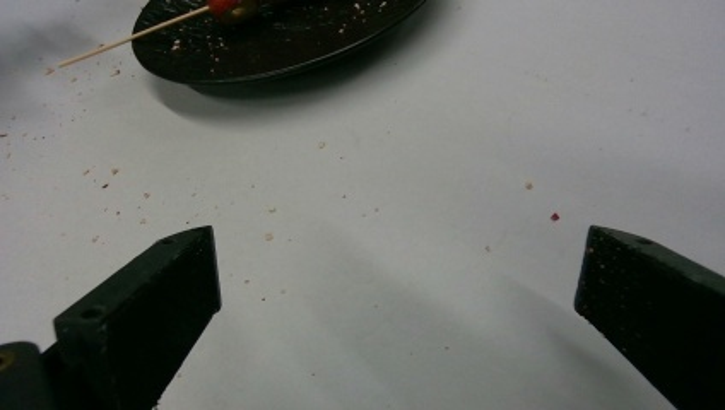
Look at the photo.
From where the picture was taken, the spot at pixel [373, 248] is about 0.138 metres away.
The camera's distance to the plate at [281, 41] comes out to 0.217 metres.
From the viewpoint of this photo, the spot at pixel [559, 298] is 0.114 metres away.
